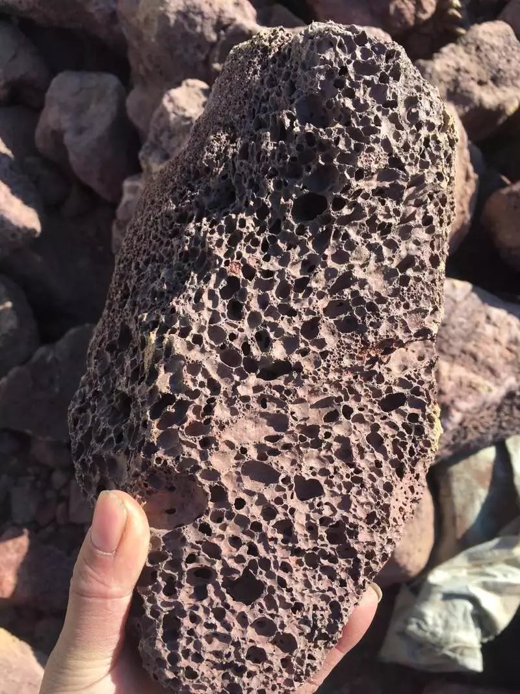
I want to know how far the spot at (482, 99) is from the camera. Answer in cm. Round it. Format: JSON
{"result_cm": 53}
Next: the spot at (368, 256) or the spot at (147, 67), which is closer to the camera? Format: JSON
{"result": "spot at (368, 256)"}
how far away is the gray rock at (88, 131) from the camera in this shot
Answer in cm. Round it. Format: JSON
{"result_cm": 51}
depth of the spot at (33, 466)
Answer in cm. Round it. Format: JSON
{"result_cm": 52}
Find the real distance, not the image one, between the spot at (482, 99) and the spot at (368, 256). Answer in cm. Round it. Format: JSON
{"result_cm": 21}
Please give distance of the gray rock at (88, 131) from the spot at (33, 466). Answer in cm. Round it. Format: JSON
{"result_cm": 20}
